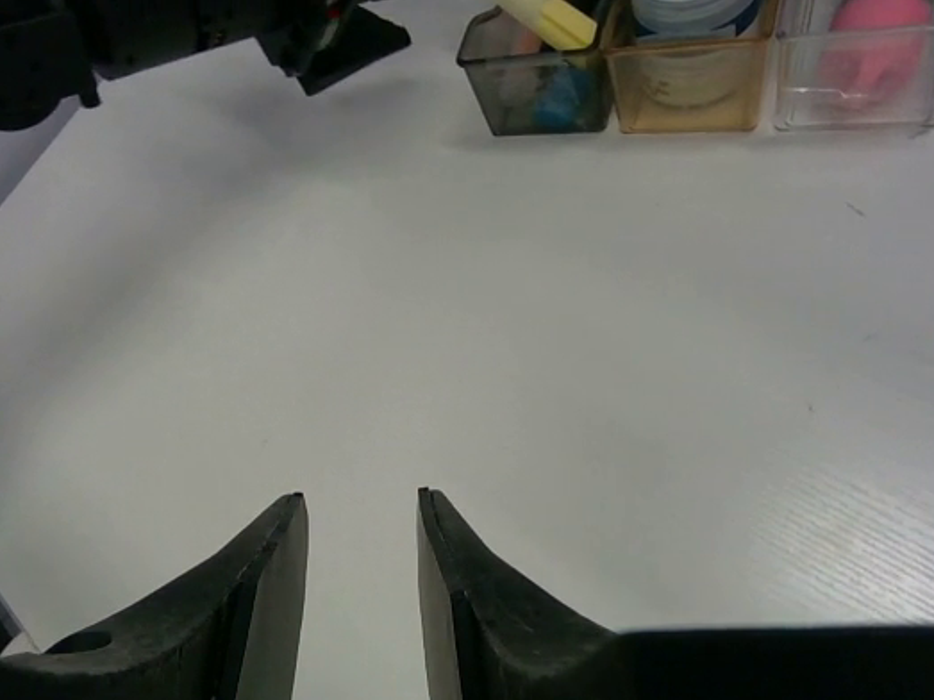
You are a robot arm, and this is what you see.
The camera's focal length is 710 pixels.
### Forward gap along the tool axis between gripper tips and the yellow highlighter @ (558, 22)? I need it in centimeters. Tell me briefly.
35.4 cm or so.

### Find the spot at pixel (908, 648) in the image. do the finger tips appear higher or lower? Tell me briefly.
The finger tips are higher in the image.

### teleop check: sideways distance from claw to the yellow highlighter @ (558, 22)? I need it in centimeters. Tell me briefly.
That's 10.7 cm right.

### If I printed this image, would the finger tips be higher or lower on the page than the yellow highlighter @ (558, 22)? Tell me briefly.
In the image, the finger tips appear lower than the yellow highlighter @ (558, 22).

